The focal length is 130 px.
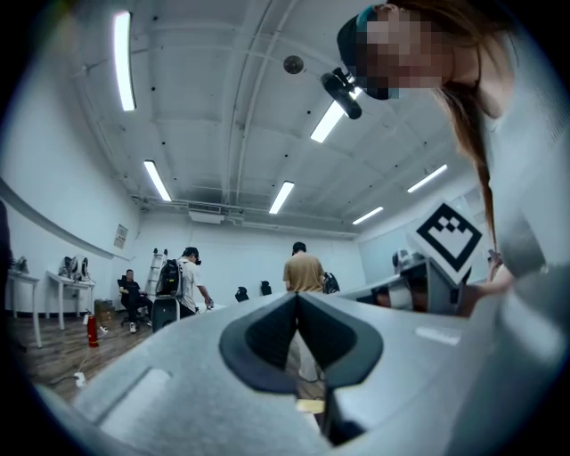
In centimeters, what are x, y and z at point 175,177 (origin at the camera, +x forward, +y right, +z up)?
(239.4, -252.7, 109.3)

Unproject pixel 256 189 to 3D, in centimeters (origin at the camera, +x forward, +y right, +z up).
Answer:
(338.1, -84.8, 97.0)

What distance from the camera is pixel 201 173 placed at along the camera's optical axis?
249.5cm

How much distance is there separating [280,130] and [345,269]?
14.554ft

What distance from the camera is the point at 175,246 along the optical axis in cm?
275.5

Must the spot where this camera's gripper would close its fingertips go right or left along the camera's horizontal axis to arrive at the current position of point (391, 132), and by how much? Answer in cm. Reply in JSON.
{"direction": "right", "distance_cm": 143.5}

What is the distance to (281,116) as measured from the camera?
1.770m

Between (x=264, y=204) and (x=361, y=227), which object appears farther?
(x=361, y=227)

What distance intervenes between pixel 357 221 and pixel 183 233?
4.940 meters

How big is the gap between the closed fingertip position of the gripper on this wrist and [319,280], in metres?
1.387

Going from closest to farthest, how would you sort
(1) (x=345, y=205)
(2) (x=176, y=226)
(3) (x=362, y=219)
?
(2) (x=176, y=226) → (3) (x=362, y=219) → (1) (x=345, y=205)

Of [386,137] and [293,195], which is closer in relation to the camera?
[386,137]

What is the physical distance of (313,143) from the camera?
2.307 meters

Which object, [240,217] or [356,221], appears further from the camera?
[356,221]

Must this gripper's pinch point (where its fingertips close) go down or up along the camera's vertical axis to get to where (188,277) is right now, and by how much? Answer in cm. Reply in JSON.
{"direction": "down", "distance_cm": 47.9}

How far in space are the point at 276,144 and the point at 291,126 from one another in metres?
0.455

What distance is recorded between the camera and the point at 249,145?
2207 millimetres

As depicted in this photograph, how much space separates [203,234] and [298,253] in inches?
113.36

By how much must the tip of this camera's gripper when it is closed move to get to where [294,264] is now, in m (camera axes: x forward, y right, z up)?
(1.246, 0.052, -0.348)

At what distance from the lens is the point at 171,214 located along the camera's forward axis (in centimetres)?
298.8

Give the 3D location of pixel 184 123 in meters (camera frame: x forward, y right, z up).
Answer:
(1.480, -1.633, 1.625)

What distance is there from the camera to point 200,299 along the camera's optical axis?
2.543 meters

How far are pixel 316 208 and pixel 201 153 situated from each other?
3670mm

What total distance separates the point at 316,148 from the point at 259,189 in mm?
1738

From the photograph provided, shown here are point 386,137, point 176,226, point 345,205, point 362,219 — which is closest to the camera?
point 386,137

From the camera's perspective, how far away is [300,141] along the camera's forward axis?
2.240m

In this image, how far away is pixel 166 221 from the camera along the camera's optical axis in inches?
112.99
